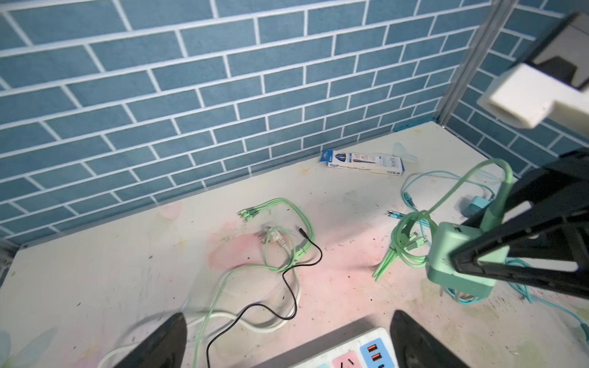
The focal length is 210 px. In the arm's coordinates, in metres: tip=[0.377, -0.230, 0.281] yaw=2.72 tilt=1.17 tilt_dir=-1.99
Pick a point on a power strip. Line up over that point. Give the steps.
Power strip: pixel (357, 354)
Where the gripper would land: (286, 367)
Offset right in the image ~ 0.097 m
Offset up in the image ~ 0.011 m
Image right, in the arm's axes = (cos(yaw), sin(yaw)) = (cos(2.72), sin(2.72)) = (-0.912, 0.409)
Image up, in the arm's axes = (-sin(yaw), cos(yaw)) = (-0.409, -0.912)
Move = offset right * image right + offset up * image up = 0.097 * (-0.912, 0.409) + 0.011 * (-0.409, -0.912) = (-0.093, 0.030) m
Goal = tip + move = (0.377, -0.230) + (-0.093, 0.030) = (0.284, -0.200) m
Length of the move = sqrt((-0.093)**2 + 0.030**2) = 0.098 m
Lined up already (within 0.02 m)? 0.098 >= 0.02, so no
